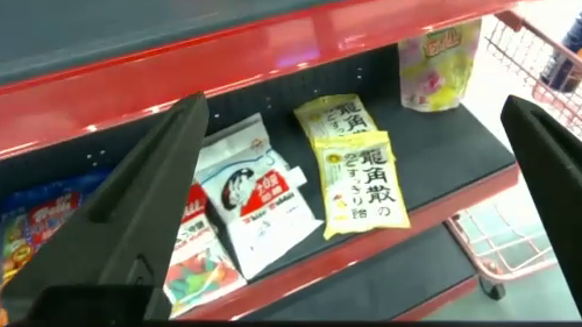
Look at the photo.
<question>Give your best guess for how wide the yellow pouch at 361,193 is. [centimeters]</question>
<answer>12.0</answer>
<question>Between the yellow pouch at 361,193 and the cart, which is nearer the lens?</question>
<answer>yellow pouch</answer>
<question>Kindly provide the distance between the yellow pouch at 361,193 and the cart at 498,229. [centimeters]</question>
<answer>69.8</answer>
